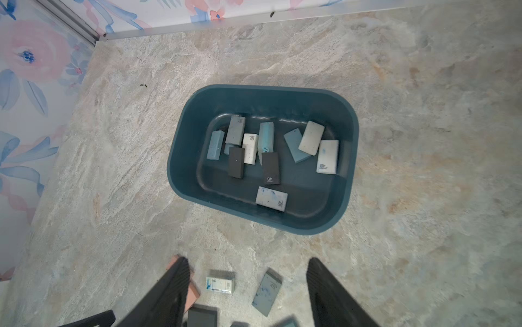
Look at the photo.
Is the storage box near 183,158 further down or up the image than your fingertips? Up
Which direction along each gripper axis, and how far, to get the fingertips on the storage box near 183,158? Left 10.7 cm; down 3.6 cm; forward 20.3 cm
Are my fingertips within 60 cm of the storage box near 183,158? Yes
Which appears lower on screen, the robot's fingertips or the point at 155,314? The point at 155,314
